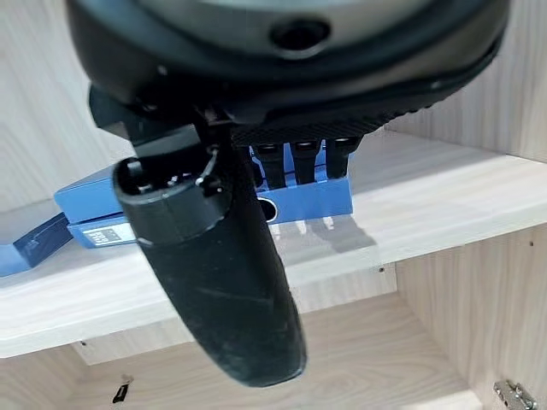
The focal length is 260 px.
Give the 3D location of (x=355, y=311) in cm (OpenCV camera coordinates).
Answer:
(16.0, 19.2, 50.4)

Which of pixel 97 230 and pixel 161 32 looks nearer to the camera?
pixel 161 32

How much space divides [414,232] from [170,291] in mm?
152

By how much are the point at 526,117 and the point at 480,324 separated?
21.4cm

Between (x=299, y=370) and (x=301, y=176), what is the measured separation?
103 mm

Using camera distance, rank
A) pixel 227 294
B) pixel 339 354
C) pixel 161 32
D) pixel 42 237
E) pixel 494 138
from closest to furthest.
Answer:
pixel 161 32
pixel 227 294
pixel 494 138
pixel 42 237
pixel 339 354

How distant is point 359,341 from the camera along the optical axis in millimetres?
447

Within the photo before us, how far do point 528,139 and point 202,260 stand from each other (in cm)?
24.4

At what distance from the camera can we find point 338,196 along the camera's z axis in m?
0.198

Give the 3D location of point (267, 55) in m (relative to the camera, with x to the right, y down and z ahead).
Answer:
(-0.001, -0.027, 0.045)

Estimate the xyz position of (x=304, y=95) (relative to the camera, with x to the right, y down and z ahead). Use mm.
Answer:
(6, -23, 51)

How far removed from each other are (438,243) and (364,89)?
5.85 inches

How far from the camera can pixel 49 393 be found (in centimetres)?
47.1

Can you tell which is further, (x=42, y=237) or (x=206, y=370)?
(x=206, y=370)

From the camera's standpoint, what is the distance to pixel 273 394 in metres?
0.411

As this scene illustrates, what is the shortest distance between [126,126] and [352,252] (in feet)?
0.465

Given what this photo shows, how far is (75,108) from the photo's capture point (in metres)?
0.418

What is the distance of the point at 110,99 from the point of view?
57mm

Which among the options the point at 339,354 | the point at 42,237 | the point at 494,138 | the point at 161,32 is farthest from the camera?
the point at 339,354

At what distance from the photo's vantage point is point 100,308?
0.587 feet

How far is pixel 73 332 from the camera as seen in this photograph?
174 mm

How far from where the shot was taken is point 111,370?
0.534m

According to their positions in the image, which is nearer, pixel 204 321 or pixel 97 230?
pixel 204 321
